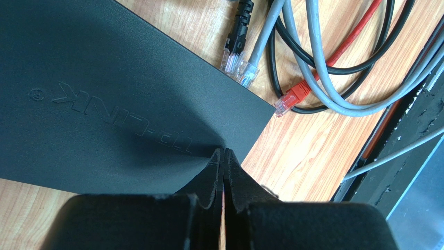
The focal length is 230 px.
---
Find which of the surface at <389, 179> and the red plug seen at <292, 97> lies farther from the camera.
surface at <389, 179>
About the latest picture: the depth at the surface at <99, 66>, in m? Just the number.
0.106
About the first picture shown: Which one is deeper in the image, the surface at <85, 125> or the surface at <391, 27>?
surface at <391, 27>
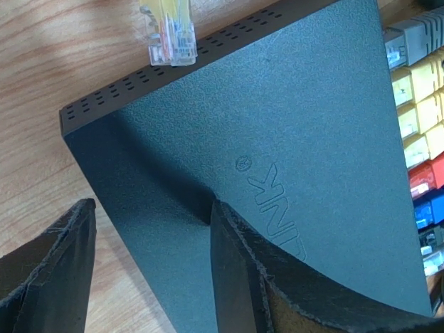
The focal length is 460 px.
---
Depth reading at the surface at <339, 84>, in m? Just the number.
0.147
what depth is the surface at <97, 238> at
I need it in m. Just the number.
0.171
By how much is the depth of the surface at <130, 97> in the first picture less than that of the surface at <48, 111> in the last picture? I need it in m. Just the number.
0.027
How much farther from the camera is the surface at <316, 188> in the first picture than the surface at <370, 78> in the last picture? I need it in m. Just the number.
0.111
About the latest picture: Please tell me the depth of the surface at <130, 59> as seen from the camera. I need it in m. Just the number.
0.147
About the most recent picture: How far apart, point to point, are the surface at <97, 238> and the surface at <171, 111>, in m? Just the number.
0.066
